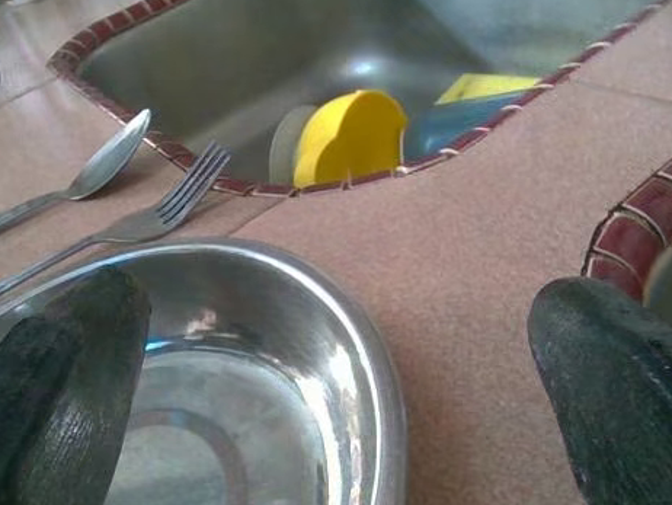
The range from the camera to the metal fork located at 85,245 is 23.4 cm.
Checking the metal spoon located at 54,198 against the spot at pixel 221,96, the farther from the camera turns out to be the spot at pixel 221,96.
Out of the spot at pixel 373,157 and the spot at pixel 243,387, the one further from the camera is the spot at pixel 373,157.
Relative to the camera, the spot at pixel 441,306 sits at a depth of 16.7 cm.
The 3D distance between the metal fork located at 85,245 and the metal spoon located at 54,198 comes to 5.4 cm.
The camera is separated from the spot at pixel 317,42 by 61.4 cm.
The picture puts the spot at pixel 451,294 at a depth of 17.0 cm.
